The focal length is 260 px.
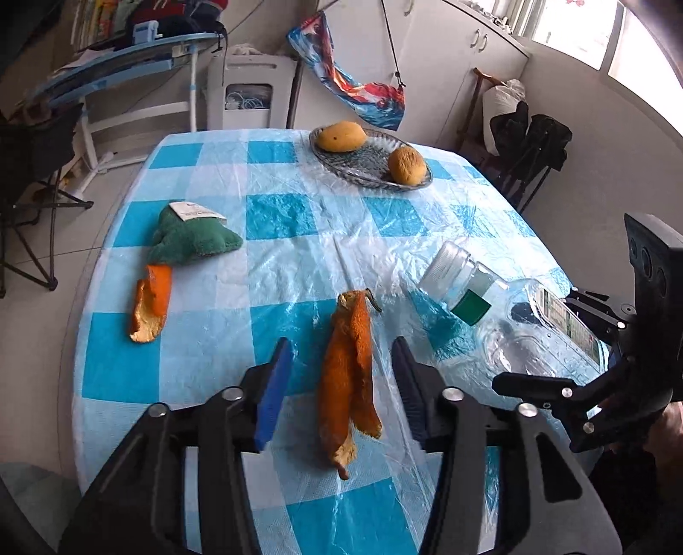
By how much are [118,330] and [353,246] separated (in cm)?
17.4

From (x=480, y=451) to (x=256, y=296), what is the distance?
0.455 ft

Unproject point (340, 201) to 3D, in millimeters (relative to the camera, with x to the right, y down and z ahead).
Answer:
(0, -68, 232)

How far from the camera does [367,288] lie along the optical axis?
0.177m

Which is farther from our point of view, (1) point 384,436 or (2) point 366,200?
(2) point 366,200

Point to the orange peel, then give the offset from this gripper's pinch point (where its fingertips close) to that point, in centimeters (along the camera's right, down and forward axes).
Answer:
(348, 376), offset (0.4, 1.1, -1.5)

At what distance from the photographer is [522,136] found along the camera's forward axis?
0.773 m

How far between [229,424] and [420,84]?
1359 millimetres

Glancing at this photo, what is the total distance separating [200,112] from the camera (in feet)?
2.768

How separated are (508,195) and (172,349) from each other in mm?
1390

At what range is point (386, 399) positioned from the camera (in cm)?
13.0

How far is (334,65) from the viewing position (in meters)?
0.791

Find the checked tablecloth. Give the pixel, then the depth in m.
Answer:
(273, 213), 0.202 m

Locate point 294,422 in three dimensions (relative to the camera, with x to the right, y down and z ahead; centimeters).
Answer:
(-2.2, 7.1, 11.3)

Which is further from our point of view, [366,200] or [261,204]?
[366,200]

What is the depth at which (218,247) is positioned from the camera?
142mm

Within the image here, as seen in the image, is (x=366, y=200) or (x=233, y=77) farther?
(x=233, y=77)

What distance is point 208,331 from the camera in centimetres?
13.1

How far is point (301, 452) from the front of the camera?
104 mm
